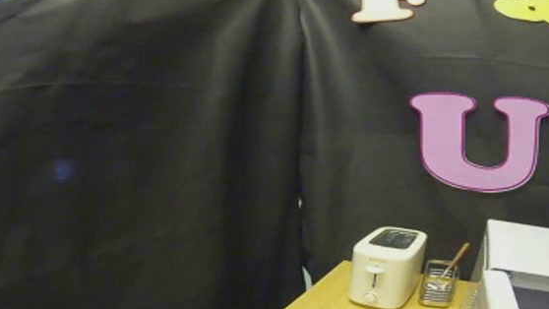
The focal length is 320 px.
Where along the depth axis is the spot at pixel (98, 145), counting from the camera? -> approximately 0.500 meters
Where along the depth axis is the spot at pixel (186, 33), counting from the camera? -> approximately 0.629 meters
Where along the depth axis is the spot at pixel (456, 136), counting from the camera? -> approximately 0.640 meters
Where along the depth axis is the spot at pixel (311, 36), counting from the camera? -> approximately 0.856 meters
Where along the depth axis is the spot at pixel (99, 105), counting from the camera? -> approximately 0.502 meters
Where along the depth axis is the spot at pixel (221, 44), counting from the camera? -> approximately 0.690 meters
